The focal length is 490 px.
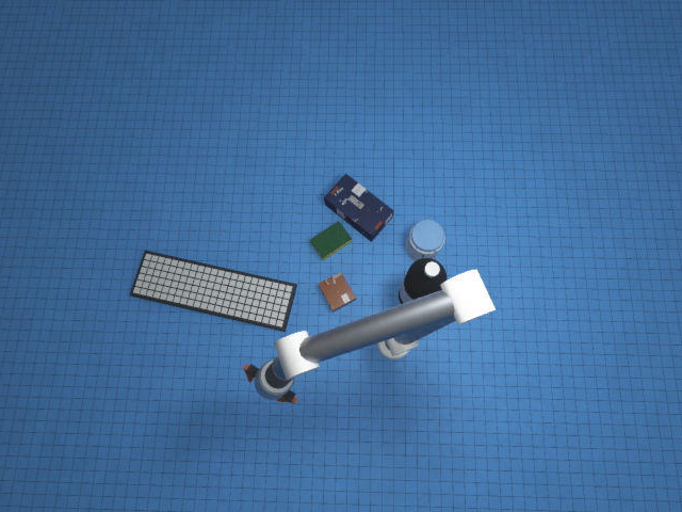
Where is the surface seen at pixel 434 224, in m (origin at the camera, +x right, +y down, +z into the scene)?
(0.236, -0.080, 1.239)

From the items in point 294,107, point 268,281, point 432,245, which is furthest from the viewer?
point 294,107

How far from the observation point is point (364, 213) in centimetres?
131.8

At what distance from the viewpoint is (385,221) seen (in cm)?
131.7

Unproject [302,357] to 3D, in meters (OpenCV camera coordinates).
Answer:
(-0.070, 0.184, 0.888)

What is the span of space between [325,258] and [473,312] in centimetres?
63.2

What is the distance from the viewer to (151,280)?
4.371 feet

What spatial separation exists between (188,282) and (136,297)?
14.2 centimetres

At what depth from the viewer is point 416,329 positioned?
0.825 meters

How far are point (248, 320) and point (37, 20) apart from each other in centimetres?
120.5

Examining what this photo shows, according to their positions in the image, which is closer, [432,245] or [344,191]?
[432,245]

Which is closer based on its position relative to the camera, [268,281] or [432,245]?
[432,245]

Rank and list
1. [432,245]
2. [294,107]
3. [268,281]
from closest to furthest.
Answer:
[432,245] → [268,281] → [294,107]

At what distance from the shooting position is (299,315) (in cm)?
131.4

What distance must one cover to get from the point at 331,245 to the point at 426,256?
0.255m

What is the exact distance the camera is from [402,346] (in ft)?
3.506

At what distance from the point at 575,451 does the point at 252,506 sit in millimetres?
806

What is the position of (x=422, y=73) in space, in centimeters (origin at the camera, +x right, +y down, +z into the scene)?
(24.8, -55.5, 149.1)

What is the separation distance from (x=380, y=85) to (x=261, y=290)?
28.00 inches

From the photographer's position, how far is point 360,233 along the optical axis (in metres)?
1.361

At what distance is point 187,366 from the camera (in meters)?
1.288

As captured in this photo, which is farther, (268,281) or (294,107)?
(294,107)

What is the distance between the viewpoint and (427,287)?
1.060 m
